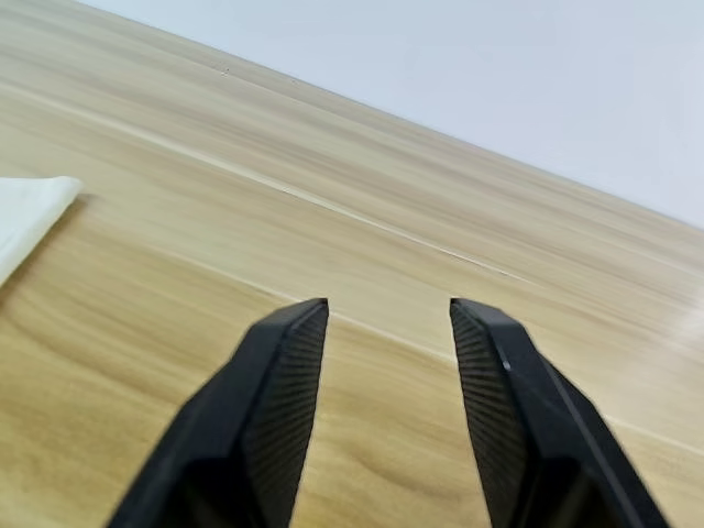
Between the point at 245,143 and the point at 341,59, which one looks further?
the point at 341,59

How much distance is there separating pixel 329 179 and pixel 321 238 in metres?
0.093

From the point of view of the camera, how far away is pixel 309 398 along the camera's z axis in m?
0.081

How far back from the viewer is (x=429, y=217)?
30.5 cm

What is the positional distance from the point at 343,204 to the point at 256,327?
0.223m

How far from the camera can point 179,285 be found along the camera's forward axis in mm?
174

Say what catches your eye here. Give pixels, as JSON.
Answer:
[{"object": "plain white wall", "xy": [495, 66]}]

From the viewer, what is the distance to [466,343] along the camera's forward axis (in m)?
0.082

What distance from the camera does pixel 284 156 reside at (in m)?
0.318

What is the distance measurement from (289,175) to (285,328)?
24.9 cm

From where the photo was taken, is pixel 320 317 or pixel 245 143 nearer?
pixel 320 317

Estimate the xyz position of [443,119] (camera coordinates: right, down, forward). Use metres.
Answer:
(0.125, -0.242, 0.493)

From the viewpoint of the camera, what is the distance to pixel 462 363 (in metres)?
0.085

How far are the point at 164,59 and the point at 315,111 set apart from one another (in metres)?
0.198

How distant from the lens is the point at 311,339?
0.083 metres

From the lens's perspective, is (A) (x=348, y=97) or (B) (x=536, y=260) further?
(A) (x=348, y=97)

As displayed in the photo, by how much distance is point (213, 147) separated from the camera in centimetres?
29.3

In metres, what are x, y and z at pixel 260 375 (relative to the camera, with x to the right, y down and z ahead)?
(-0.018, 0.017, 0.061)
